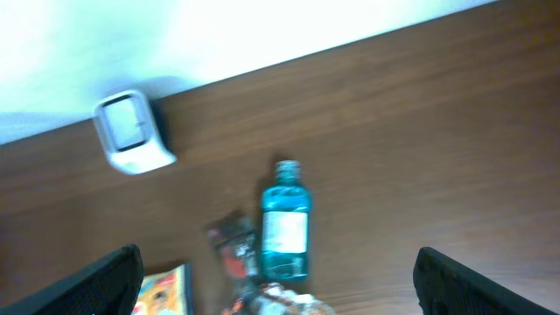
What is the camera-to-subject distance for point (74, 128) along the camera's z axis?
577mm

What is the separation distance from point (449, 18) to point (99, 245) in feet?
2.39

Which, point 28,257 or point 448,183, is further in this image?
point 28,257

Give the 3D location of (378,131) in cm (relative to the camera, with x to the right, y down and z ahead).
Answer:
(16.3, -4.0, 45.6)

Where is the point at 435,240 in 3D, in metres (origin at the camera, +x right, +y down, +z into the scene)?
(0.228, 0.121, 0.407)

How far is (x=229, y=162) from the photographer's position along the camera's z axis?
494mm

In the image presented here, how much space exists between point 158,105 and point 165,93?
3.1cm

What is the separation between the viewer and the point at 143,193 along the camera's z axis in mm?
513

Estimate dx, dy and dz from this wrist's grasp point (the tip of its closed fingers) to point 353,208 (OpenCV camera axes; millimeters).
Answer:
(117, 45, 343)

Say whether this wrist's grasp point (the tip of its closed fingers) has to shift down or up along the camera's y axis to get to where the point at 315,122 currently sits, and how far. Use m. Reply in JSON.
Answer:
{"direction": "up", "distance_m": 0.092}

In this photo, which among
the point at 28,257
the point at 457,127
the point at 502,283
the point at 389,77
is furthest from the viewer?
the point at 28,257

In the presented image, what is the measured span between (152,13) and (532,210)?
582 mm

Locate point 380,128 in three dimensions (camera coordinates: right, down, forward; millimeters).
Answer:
(166, -46, 457)

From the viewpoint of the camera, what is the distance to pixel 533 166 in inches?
15.89

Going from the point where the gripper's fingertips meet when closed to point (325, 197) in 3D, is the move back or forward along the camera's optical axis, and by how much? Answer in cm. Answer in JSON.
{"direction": "forward", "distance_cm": 35.5}

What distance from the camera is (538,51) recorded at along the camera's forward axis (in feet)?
1.43

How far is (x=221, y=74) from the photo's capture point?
1.710 feet

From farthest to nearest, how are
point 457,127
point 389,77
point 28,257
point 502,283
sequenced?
1. point 28,257
2. point 389,77
3. point 457,127
4. point 502,283

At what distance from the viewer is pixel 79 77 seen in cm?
45.7

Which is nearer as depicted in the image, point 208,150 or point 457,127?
point 457,127

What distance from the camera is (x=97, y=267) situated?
2.92 inches

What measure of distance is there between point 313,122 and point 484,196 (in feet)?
0.90

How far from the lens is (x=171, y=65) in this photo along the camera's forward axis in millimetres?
470

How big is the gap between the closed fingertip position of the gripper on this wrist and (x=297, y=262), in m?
0.33

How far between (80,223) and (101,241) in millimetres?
59

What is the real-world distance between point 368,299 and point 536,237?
243 millimetres

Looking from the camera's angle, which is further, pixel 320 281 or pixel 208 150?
pixel 208 150
